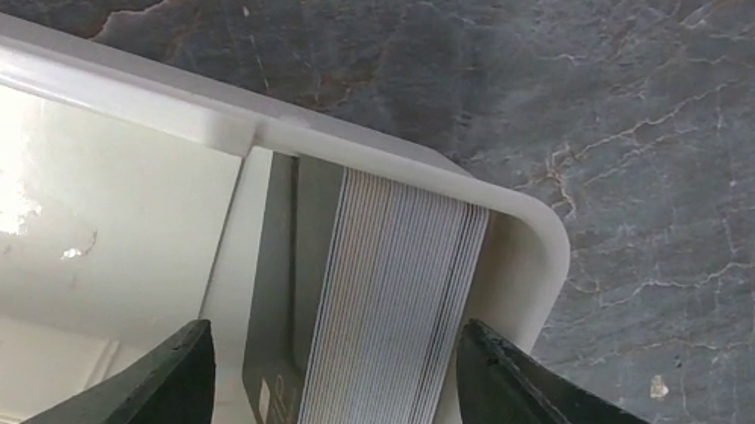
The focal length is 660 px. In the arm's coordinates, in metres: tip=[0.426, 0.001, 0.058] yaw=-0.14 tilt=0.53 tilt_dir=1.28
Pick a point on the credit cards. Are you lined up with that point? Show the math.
Credit cards: pixel (385, 332)
Where the gripper would land: (335, 331)
Offset right in the picture ≈ 0.011 m
Offset up in the picture ≈ 0.003 m
Picture right, in the arm's axes = (cos(yaw), sin(yaw)) = (cos(-0.14), sin(-0.14)) = (0.990, -0.140)
Picture up, in the arm's axes = (-sin(yaw), cos(yaw)) = (0.140, 0.990)
Move = offset right * picture right + offset up * picture up = 0.011 * (0.990, -0.140) + 0.003 * (0.140, 0.990) = (0.011, 0.001) m
Target = tip + move = (0.426, 0.001) + (0.011, 0.001) = (0.437, 0.002) m
Distance to move = sqrt(0.011^2 + 0.001^2) = 0.011 m
Lined up (within 0.02 m)? 0.011 < 0.02, so yes
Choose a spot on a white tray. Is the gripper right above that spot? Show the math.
White tray: pixel (529, 241)
Where the gripper would land: (335, 331)
Offset right in the picture ≈ 0.039 m
Offset up in the picture ≈ 0.024 m
Picture right, in the arm's axes = (cos(yaw), sin(yaw)) = (cos(-0.14), sin(-0.14)) = (0.990, -0.140)
Picture up, in the arm's axes = (-sin(yaw), cos(yaw)) = (0.140, 0.990)
Move = offset right * picture right + offset up * picture up = 0.039 * (0.990, -0.140) + 0.024 * (0.140, 0.990) = (0.042, 0.018) m
Target = tip + move = (0.426, 0.001) + (0.042, 0.018) = (0.468, 0.019) m
Distance to move = sqrt(0.042^2 + 0.018^2) = 0.046 m
Lined up (within 0.02 m)? 0.046 >= 0.02, so no
